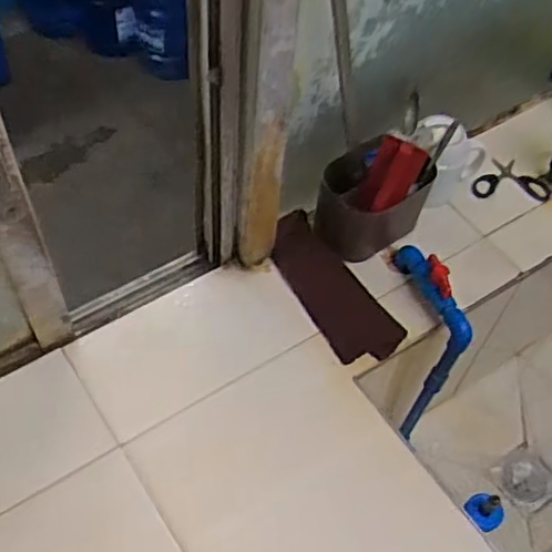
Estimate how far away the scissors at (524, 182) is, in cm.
102.7
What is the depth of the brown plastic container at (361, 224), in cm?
91.2
